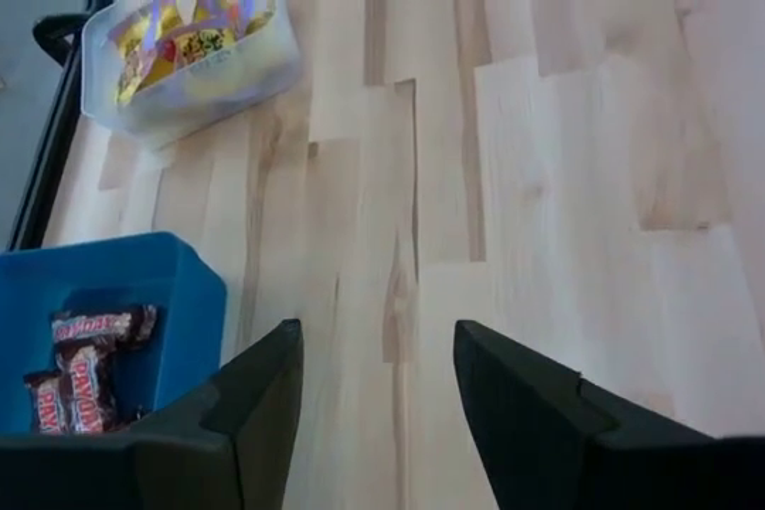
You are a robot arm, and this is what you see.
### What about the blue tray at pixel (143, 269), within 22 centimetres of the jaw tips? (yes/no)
no

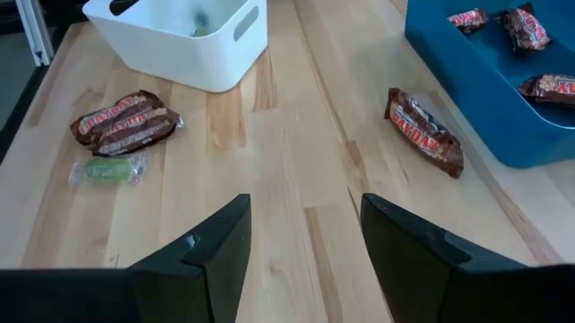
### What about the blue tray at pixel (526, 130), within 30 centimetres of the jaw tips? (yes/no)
yes

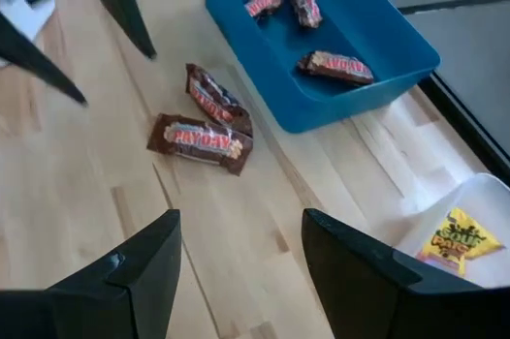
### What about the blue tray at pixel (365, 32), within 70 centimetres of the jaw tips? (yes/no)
yes

